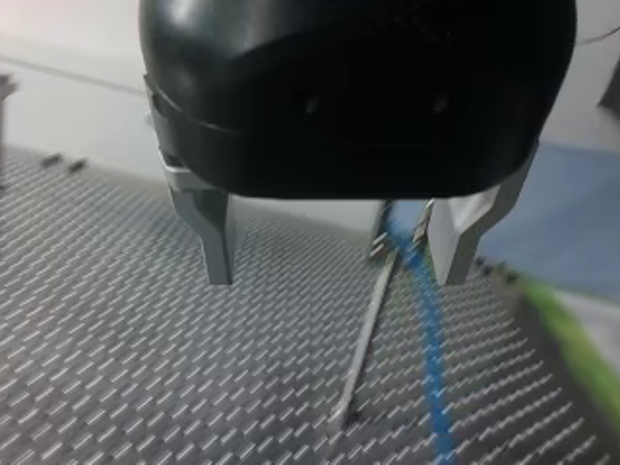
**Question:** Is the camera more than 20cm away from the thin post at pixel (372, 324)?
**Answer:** Yes.

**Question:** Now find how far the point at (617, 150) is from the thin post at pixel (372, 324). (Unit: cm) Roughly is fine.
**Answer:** 124cm.

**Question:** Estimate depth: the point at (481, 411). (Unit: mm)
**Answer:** 406mm.

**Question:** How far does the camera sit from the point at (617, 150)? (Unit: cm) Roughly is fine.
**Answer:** 136cm.

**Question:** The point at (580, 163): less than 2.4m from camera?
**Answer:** Yes.

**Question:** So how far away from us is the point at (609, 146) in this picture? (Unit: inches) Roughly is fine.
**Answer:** 53in.

